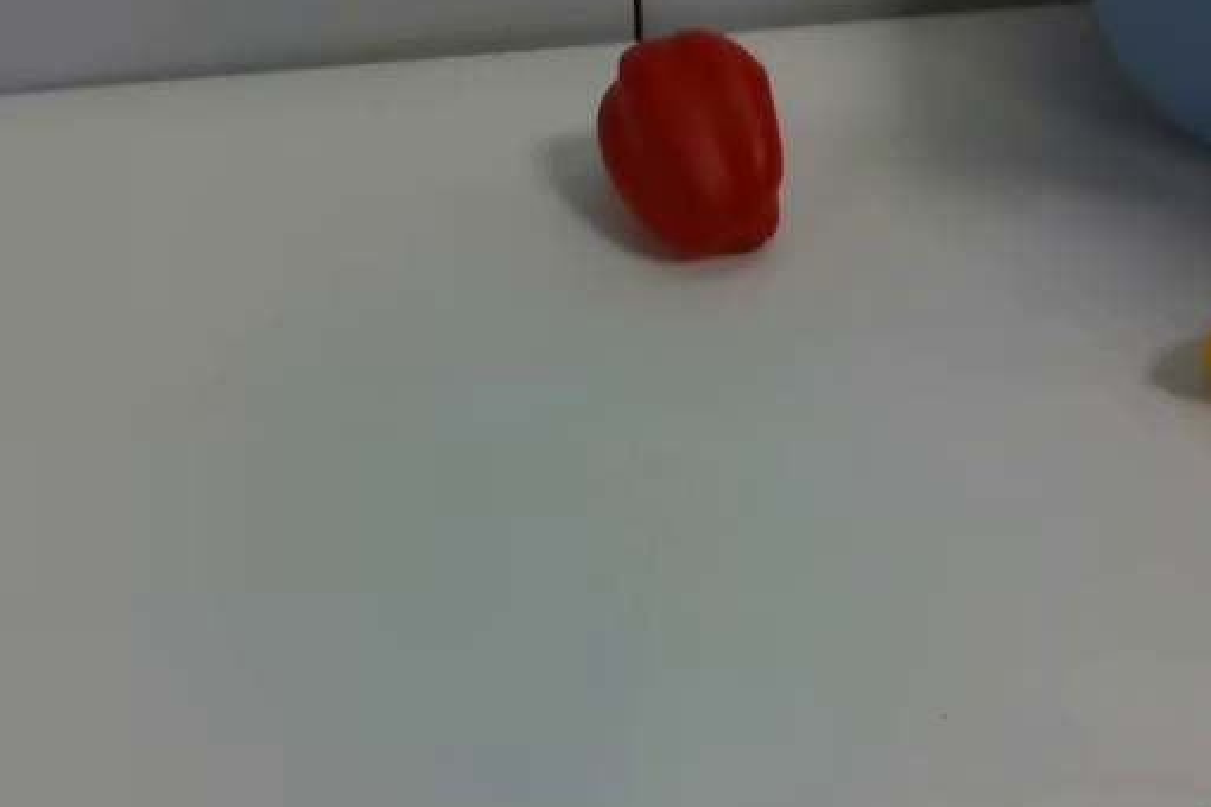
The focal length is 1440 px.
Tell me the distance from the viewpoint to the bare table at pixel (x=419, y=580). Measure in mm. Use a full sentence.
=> The bare table at pixel (x=419, y=580) is at a depth of 460 mm.
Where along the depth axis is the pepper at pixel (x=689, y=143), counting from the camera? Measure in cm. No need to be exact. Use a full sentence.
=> The depth of the pepper at pixel (x=689, y=143) is 53 cm.
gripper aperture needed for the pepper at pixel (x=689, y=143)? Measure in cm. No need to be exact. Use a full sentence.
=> The pepper at pixel (x=689, y=143) has a width of 7 cm.
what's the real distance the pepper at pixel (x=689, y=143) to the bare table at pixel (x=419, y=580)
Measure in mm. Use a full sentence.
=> The bare table at pixel (x=419, y=580) lies at a distance from the pepper at pixel (x=689, y=143) of about 197 mm.
